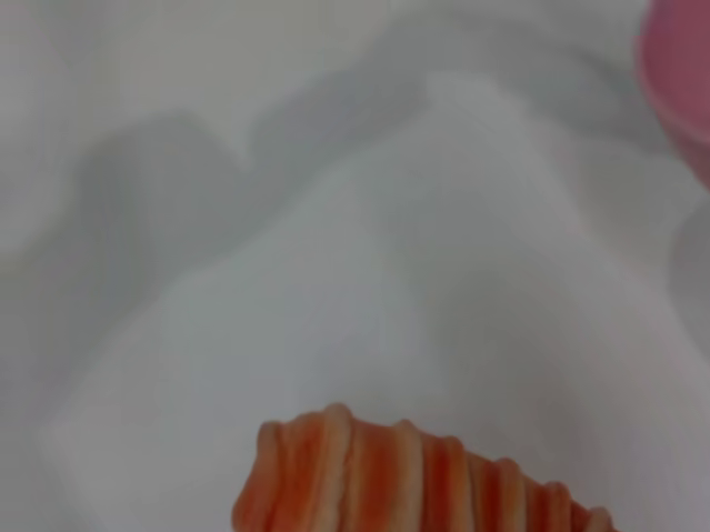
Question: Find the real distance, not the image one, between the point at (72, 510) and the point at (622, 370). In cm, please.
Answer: Estimated: 24.3 cm.

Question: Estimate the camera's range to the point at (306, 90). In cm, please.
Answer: Around 41.7 cm.

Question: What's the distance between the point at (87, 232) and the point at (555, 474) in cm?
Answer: Around 26.2 cm.

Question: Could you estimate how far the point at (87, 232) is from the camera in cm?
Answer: Close to 36.3 cm.

